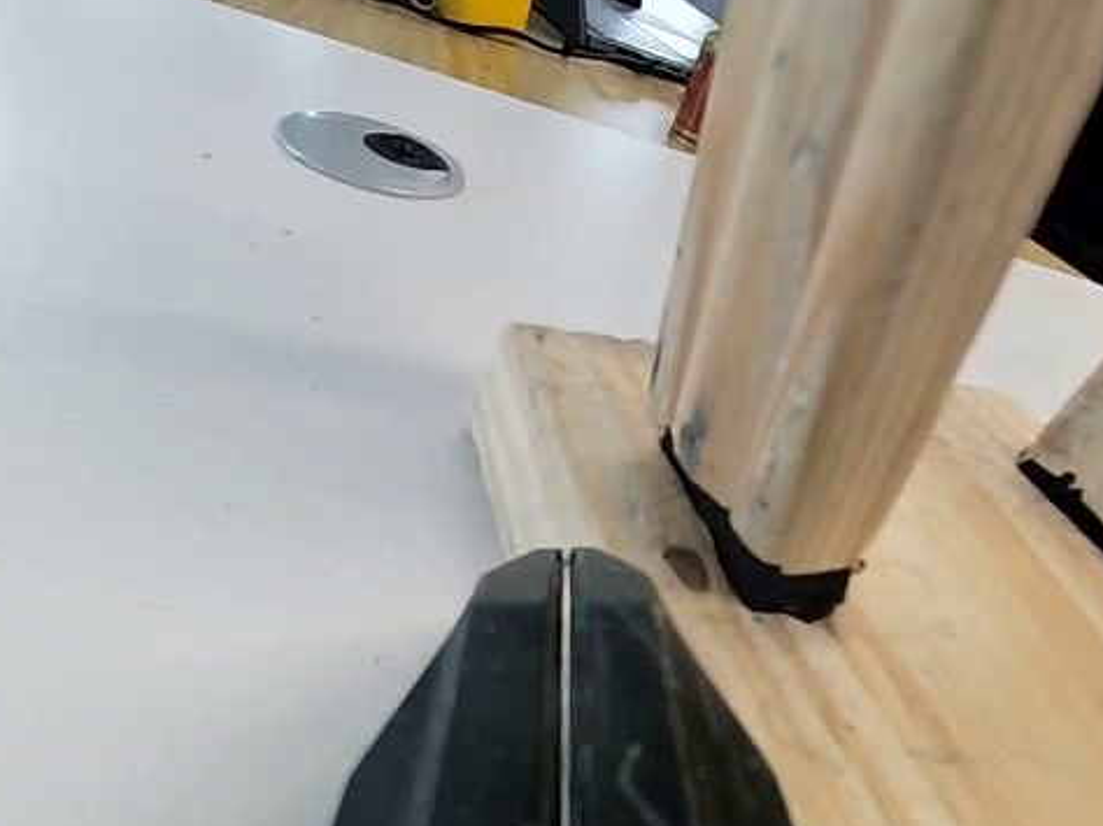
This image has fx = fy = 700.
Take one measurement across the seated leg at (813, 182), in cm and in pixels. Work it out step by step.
Real size ≈ 4.3 cm
Edge pixels: (704, 134), (1006, 269)
Size in the image = √((1006 − 704)² + (269 − 134)²) = 331 px
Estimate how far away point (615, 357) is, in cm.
15.2
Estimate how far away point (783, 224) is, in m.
0.093
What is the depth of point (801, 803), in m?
0.087
